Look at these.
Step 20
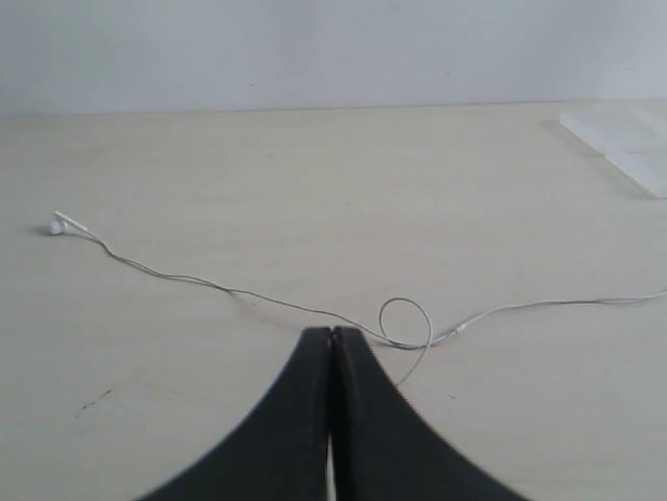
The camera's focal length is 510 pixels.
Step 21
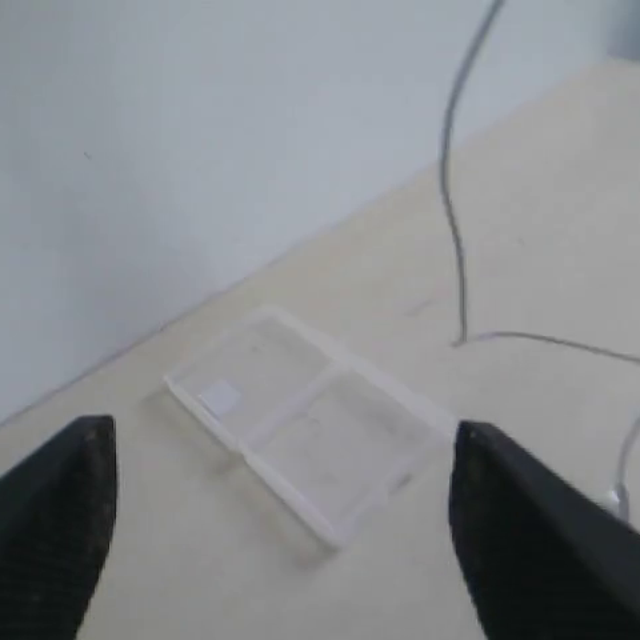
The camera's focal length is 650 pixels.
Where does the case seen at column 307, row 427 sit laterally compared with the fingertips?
1.5 cm to the right.

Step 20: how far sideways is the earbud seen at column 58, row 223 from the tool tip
I'd say 24.3 cm to the left.

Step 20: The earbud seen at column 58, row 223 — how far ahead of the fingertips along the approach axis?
Around 32.7 cm forward.

